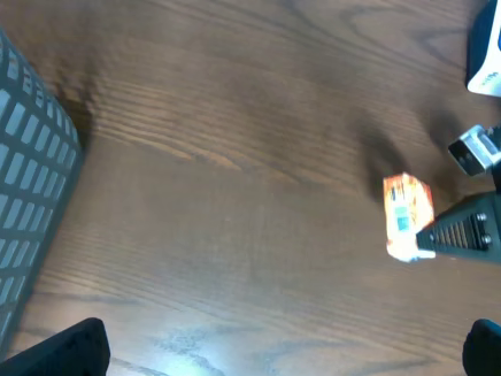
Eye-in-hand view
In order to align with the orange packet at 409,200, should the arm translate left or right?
right
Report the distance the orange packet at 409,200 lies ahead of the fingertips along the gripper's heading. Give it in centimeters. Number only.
25.3
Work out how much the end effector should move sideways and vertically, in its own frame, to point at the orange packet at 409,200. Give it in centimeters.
right: 11.9, down: 7.9
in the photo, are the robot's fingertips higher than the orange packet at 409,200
no
